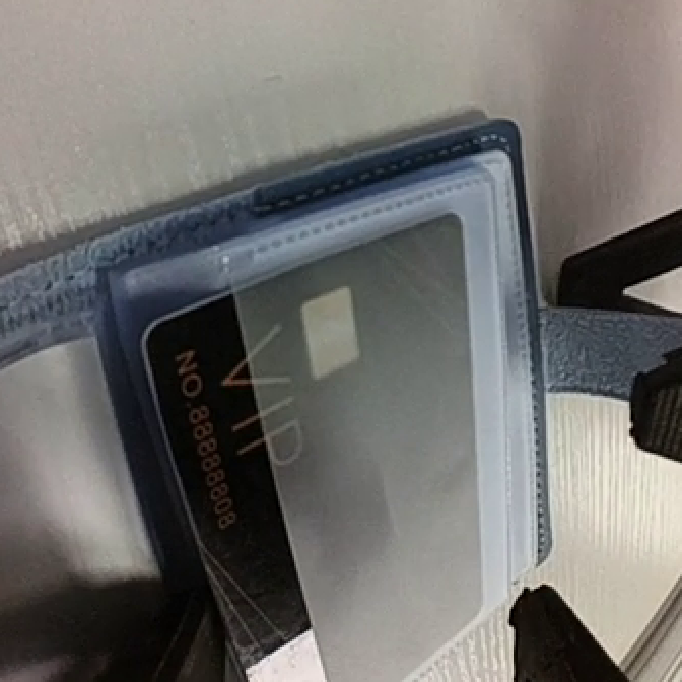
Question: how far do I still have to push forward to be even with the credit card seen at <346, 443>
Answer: Around 1.9 cm.

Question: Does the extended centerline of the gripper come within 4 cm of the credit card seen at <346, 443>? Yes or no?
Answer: Yes.

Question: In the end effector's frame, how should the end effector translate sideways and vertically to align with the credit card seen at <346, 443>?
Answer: Left by 0.3 cm, up by 2.0 cm.

